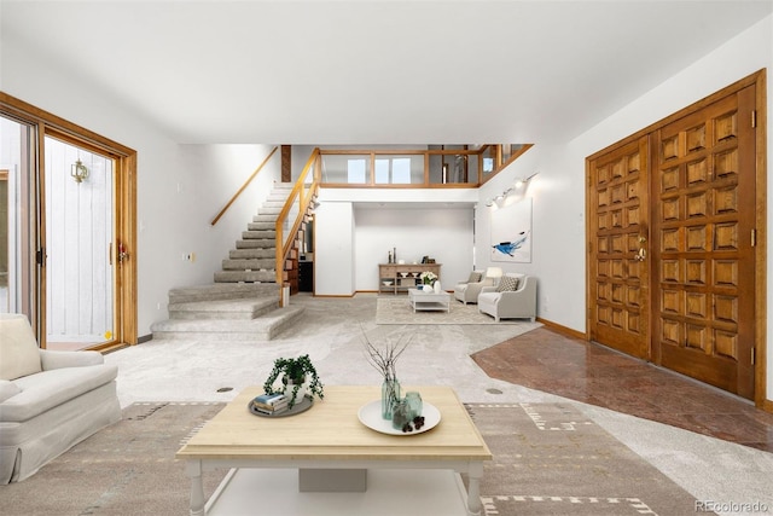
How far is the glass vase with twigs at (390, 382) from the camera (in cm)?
154.1
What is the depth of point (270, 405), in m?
1.573
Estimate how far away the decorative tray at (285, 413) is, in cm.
160.4
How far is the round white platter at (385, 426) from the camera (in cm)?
150.5
